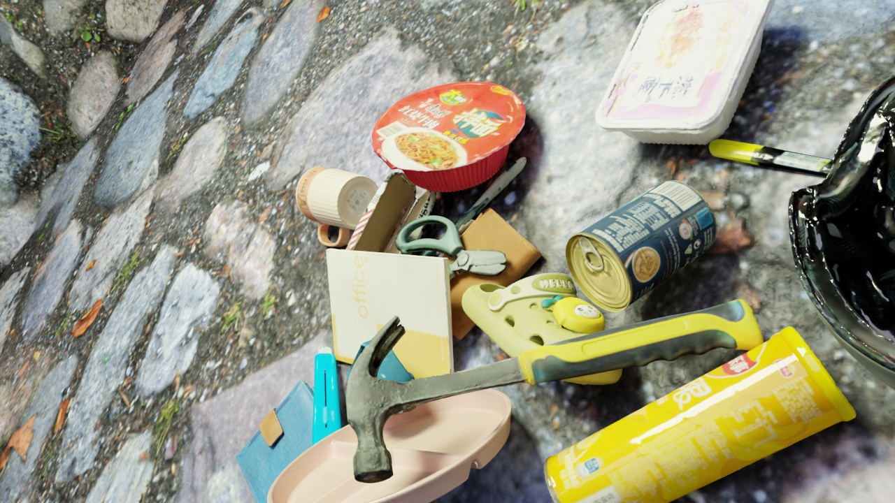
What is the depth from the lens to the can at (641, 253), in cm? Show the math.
Edge pixels: (578, 286), (706, 201)
True span across the line of sight ~ 13.4 cm
Apparent span = sqrt((706 - 578)**2 + (286 - 201)**2) = 154 px
Focal length ~ 640 px
Distance from the camera = focal length * true span / apparent span = 640 * 13.4 / 154 = 55.7 cm
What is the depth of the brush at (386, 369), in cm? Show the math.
Edge pixels: (346, 375), (413, 376)
True span across the line of sight ~ 7.1 cm
Apparent span = sqrt((413 - 346)**2 + (376 - 375)**2) = 67 px
Distance from the camera = focal length * true span / apparent span = 640 * 7.1 / 67 = 67.8 cm
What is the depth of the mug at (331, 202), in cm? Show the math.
Edge pixels: (362, 175), (323, 244)
True span across the line of sight ~ 11.7 cm
Apparent span = sqrt((362 - 323)**2 + (244 - 175)**2) = 79 px
Distance from the camera = focal length * true span / apparent span = 640 * 11.7 / 79 = 94.8 cm
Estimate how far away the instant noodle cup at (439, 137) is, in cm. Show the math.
Edge pixels: (372, 132), (519, 132)
True span across the line of sight ~ 18.5 cm
Apparent span = 519 - 372 = 147 px
Distance from the camera = focal length * true span / apparent span = 640 * 18.5 / 147 = 80.5 cm
